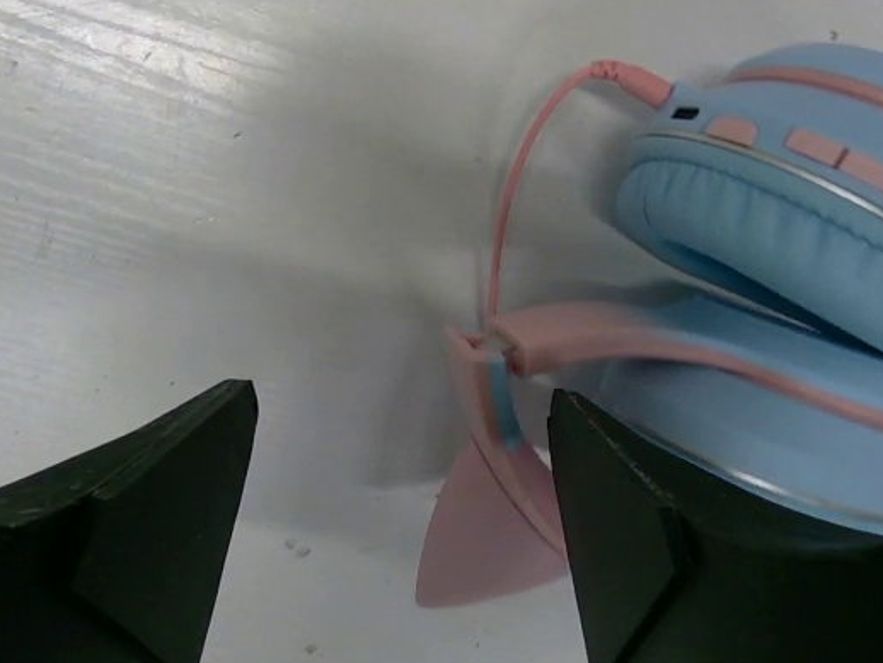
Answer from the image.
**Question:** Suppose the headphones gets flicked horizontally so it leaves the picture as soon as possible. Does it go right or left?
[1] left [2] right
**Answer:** 2

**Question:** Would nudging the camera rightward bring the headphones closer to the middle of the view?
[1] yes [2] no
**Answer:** 1

